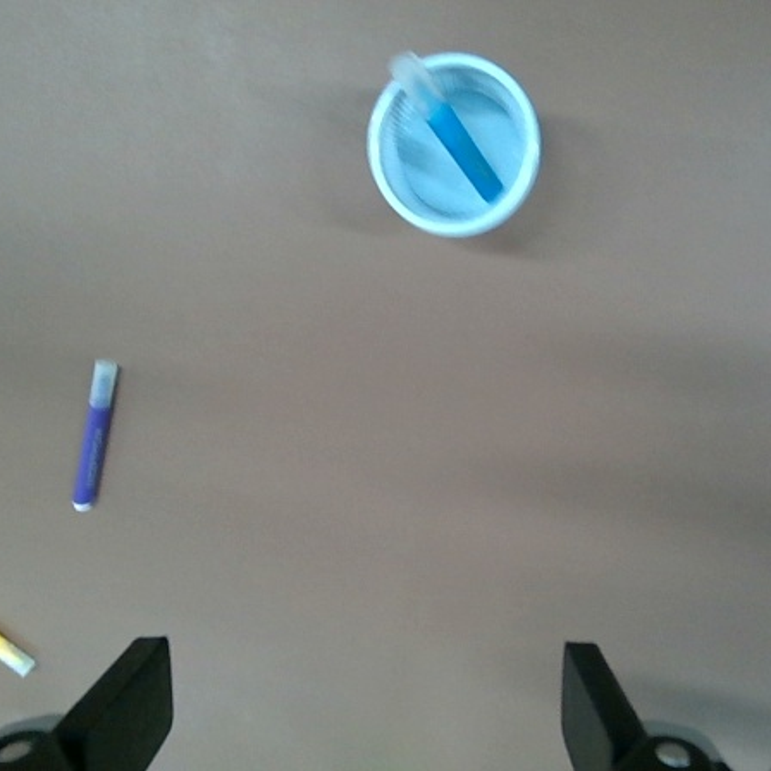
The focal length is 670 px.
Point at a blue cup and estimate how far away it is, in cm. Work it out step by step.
Position in the image: (396, 190)
Endpoints: (369, 145), (539, 145)
Apparent span = 539 - 369 = 170 px
Physical span ~ 9.3 cm
Distance = focal length * physical span / apparent span = 670 * 9.3 / 170 = 36.7 cm
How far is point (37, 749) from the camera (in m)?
0.107
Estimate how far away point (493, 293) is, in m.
0.475
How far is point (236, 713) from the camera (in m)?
0.621
